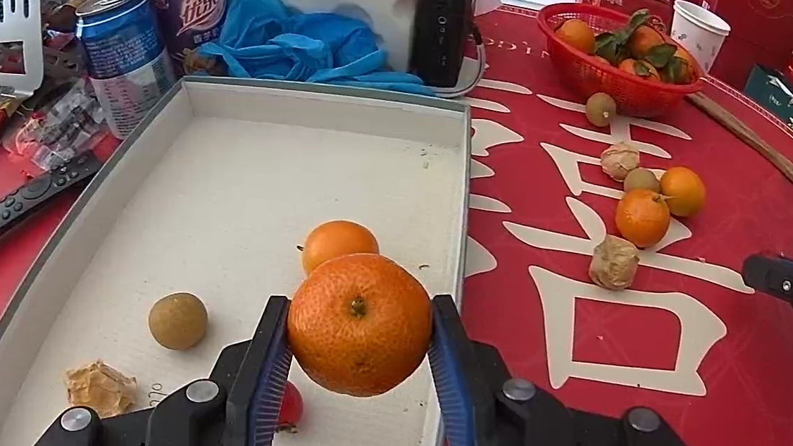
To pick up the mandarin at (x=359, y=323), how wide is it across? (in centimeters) 3.5 cm
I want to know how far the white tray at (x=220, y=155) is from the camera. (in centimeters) 28.2 cm
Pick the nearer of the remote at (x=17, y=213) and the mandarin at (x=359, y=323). the mandarin
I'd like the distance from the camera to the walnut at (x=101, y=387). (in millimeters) 147 mm
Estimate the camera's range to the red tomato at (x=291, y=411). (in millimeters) 153 mm
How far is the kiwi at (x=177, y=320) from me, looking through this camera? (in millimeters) 173 mm
